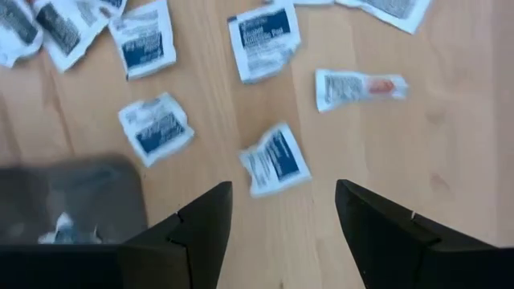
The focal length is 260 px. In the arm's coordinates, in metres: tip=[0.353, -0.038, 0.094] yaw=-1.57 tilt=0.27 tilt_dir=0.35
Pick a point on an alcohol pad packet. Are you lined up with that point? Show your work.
Alcohol pad packet: at (263, 28)
Where the gripper would land: (282, 158)
Error right in the image: about -0.015 m
Error up in the image: about 0.094 m
Image right, in the arm's axes = (cos(yaw), sin(yaw)) = (cos(-1.57), sin(-1.57)) = (0.001, -1.000)
Image up, in the arm's axes = (-sin(yaw), cos(yaw)) = (1.000, 0.001)
Move = error right * image right + error up * image up = -0.015 * (0.001, -1.000) + 0.094 * (1.000, 0.001) = (0.094, 0.015) m
Goal = tip + move = (0.353, -0.038) + (0.094, 0.015) = (0.447, -0.023) m
Length of the move = sqrt(0.094^2 + 0.015^2) = 0.095 m
Lined up (within 0.02 m)? 0.095 >= 0.02, so no
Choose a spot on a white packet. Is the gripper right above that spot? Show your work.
White packet: at (271, 159)
Where the gripper would land: (282, 158)
Error right in the image: about -0.008 m
Error up in the image: about -0.002 m
Image right, in the arm's axes = (cos(yaw), sin(yaw)) = (cos(-1.57), sin(-1.57)) = (0.001, -1.000)
Image up, in the arm's axes = (-sin(yaw), cos(yaw)) = (1.000, 0.001)
Move = error right * image right + error up * image up = -0.008 * (0.001, -1.000) + (-0.002) * (1.000, 0.001) = (-0.002, 0.008) m
Goal = tip + move = (0.353, -0.038) + (-0.002, 0.008) = (0.351, -0.030) m
Length of the move = sqrt((-0.002)^2 + 0.008^2) = 0.008 m
Lined up (within 0.02 m)? 0.008 < 0.02, so yes
